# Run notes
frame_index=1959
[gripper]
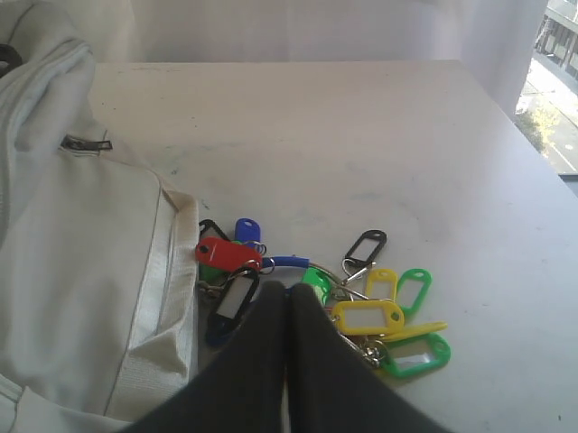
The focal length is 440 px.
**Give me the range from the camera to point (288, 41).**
Approximately 727 mm.

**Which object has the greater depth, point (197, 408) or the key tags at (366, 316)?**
The key tags at (366, 316).

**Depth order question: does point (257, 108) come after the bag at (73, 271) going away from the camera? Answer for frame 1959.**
Yes.

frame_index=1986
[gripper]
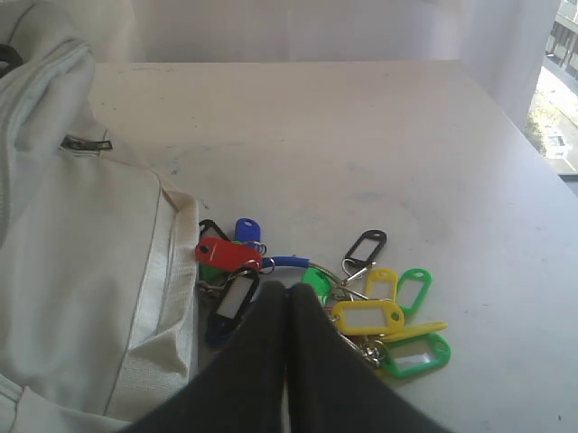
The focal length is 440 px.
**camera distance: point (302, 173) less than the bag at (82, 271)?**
No.

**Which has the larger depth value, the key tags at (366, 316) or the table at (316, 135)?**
The table.

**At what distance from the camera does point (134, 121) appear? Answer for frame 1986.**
Approximately 541 mm.

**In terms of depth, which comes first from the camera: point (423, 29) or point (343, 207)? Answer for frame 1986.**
Point (343, 207).

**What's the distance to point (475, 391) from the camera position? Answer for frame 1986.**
Approximately 259 mm.

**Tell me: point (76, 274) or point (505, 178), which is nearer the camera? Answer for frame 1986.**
Point (76, 274).

